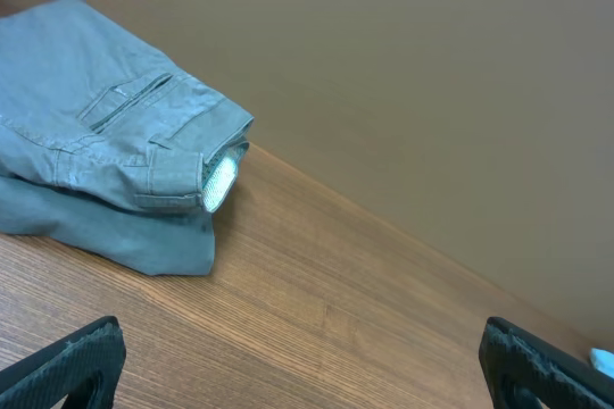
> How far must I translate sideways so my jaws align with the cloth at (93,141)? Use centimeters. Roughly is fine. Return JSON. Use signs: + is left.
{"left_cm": 17}
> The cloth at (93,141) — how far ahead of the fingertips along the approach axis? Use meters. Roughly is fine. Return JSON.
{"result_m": 0.21}
